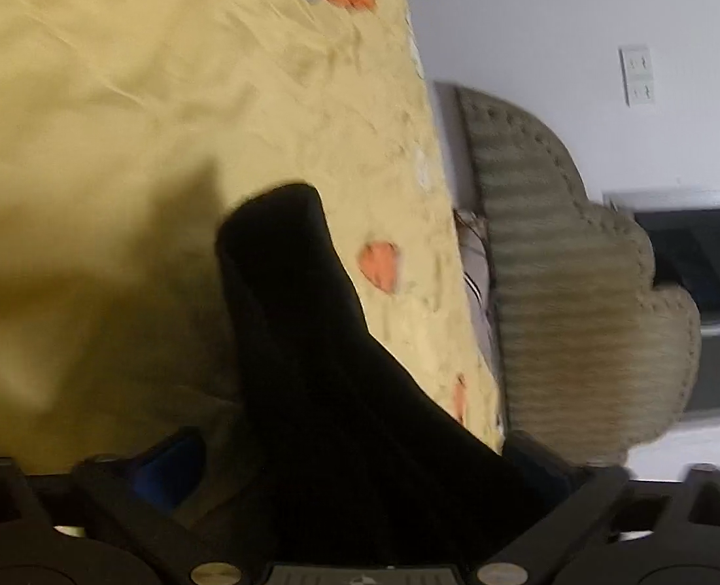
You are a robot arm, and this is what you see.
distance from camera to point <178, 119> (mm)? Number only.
158
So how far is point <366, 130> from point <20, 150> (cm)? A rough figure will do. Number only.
30
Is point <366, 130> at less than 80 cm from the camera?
Yes.
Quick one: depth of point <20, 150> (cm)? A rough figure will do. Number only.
10
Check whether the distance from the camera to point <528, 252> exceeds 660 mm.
Yes.
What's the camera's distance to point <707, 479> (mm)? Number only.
76
